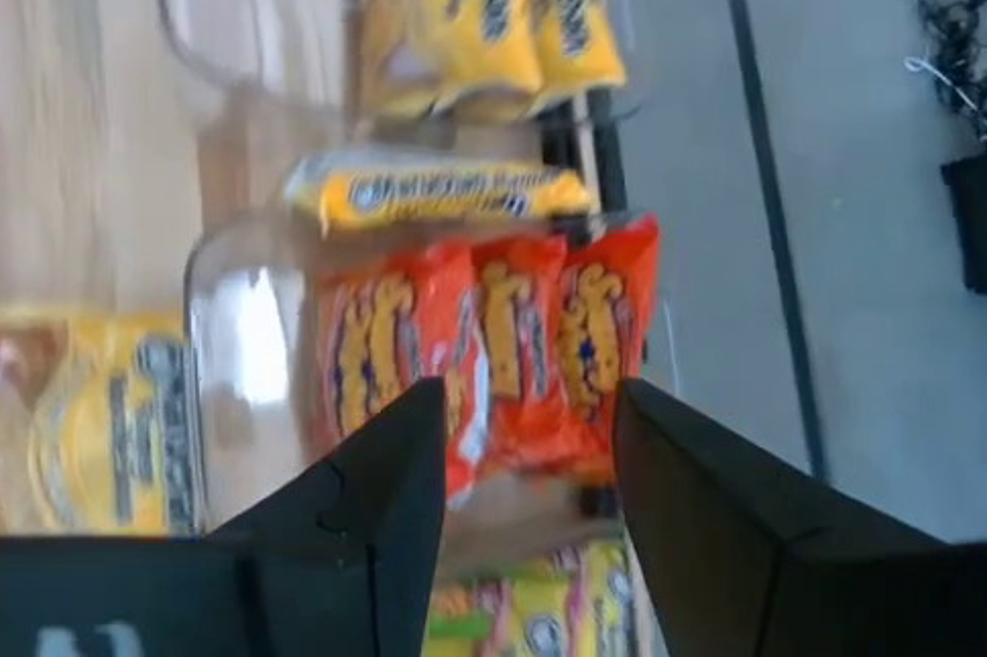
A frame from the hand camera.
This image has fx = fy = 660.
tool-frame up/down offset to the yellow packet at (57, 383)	Down 0.08 m
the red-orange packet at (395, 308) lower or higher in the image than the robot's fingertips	Higher
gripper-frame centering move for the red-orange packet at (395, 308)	Left 0.05 m, then down 0.06 m
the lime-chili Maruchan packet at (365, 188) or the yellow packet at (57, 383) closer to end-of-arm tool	The lime-chili Maruchan packet
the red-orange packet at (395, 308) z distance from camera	0.31 m
